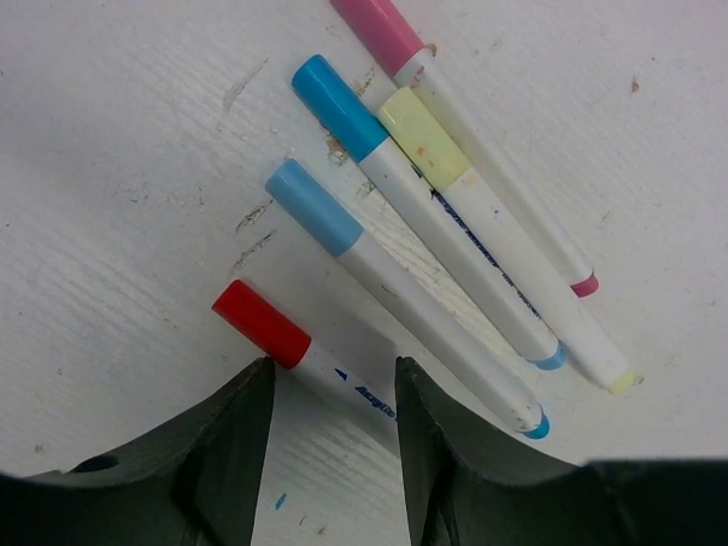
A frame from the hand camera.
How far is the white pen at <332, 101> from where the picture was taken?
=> 13.3 centimeters
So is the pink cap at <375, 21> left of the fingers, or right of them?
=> Right
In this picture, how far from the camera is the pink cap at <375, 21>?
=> 13.2 centimeters
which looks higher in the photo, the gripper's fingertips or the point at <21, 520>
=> The gripper's fingertips
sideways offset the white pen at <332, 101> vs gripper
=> Left by 0.1 centimeters
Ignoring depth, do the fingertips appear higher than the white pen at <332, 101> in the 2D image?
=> No
